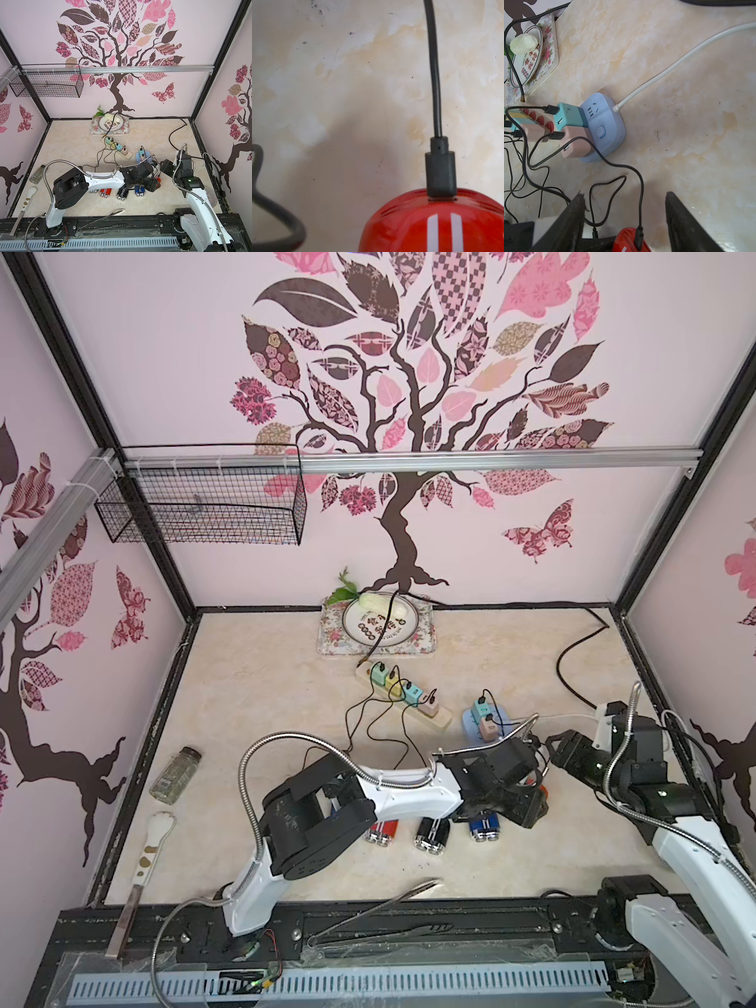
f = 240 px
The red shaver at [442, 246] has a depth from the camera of 6 cm.
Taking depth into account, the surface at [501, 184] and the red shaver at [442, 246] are 11 cm apart.
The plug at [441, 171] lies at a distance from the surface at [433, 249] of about 2 cm.
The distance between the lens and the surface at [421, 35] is 16 cm.
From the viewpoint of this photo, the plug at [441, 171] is 7 cm away.
